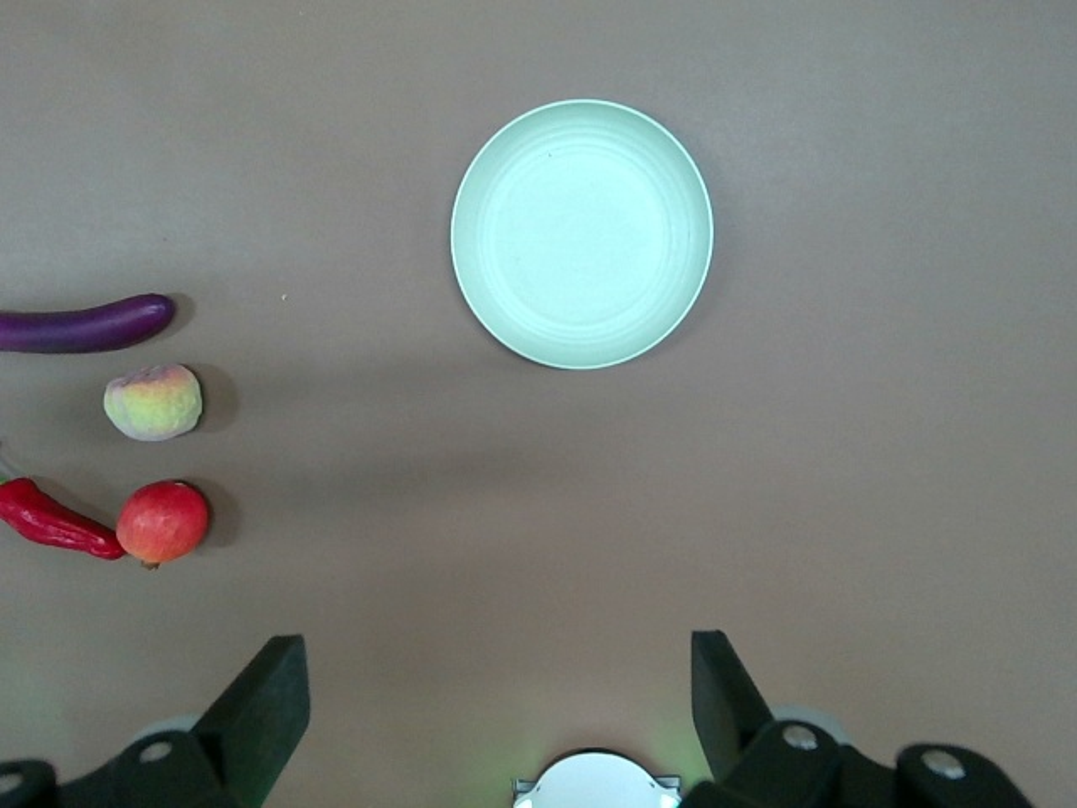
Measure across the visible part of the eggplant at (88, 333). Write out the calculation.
Physical size ~ 3.9 cm
Edge pixels: (85, 309), (91, 351)
Apparent size = sqrt((91 - 85)**2 + (351 - 309)**2) = 42 px
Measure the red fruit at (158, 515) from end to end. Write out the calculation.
Physical size ~ 7.5 cm
Edge pixels: (144, 486), (179, 556)
Apparent size = sqrt((179 - 144)**2 + (556 - 486)**2) = 78 px
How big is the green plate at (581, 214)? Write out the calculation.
Physical size ~ 22.3 cm
Edge pixels: (488, 328), (676, 140)
Apparent size = sqrt((676 - 488)**2 + (328 - 140)**2) = 266 px
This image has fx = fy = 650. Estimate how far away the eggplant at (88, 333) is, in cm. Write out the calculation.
Depth = focal length * physical size / apparent size = 650 * 3.9 / 42 = 60.4 cm
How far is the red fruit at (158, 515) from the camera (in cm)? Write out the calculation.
Depth = focal length * physical size / apparent size = 650 * 7.5 / 78 = 62.5 cm
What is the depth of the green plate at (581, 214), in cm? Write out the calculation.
Depth = focal length * physical size / apparent size = 650 * 22.3 / 266 = 54.5 cm
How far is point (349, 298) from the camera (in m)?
0.606
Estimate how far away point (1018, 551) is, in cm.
61.5
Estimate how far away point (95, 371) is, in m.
0.644
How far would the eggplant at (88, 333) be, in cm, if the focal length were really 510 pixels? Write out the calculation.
Depth = focal length * physical size / apparent size = 510 * 3.9 / 42 = 47.4 cm
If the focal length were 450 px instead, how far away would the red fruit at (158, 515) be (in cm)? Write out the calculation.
Depth = focal length * physical size / apparent size = 450 * 7.5 / 78 = 43.3 cm
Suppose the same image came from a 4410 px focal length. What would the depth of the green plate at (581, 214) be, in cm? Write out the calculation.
Depth = focal length * physical size / apparent size = 4410 * 22.3 / 266 = 369.7 cm
